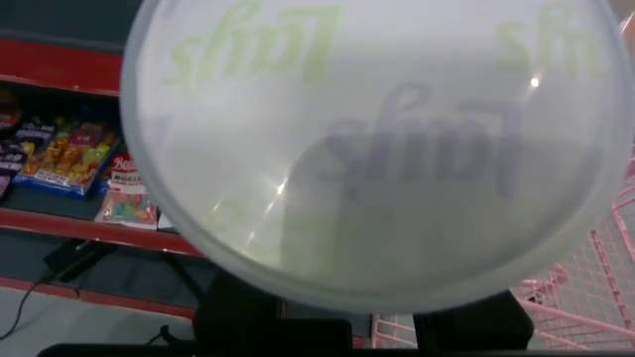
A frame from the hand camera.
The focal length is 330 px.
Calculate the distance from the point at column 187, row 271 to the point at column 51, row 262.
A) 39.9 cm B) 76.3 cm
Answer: A) 39.9 cm
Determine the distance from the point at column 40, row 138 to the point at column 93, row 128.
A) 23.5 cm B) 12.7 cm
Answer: B) 12.7 cm
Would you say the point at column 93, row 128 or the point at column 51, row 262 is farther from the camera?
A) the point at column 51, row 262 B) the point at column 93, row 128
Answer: A) the point at column 51, row 262
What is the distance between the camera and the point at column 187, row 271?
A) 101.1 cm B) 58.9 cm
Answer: A) 101.1 cm
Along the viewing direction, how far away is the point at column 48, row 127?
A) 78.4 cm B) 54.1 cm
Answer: A) 78.4 cm
